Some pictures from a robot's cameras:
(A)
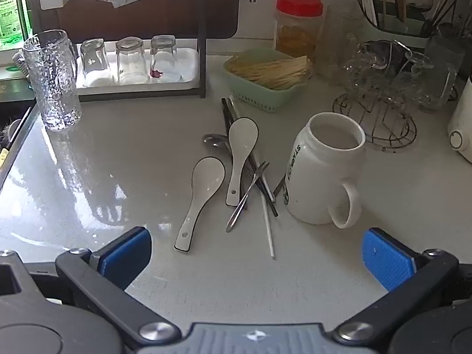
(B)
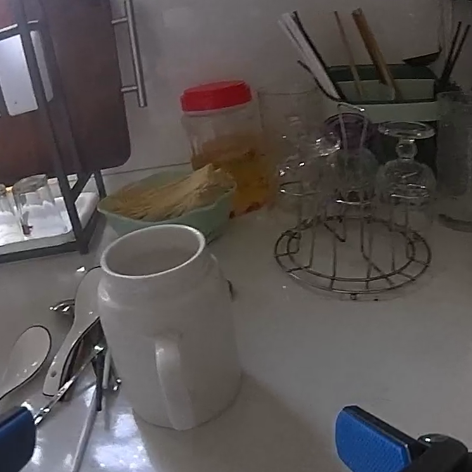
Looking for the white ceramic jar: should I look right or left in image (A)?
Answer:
right
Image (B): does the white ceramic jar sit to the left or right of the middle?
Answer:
left
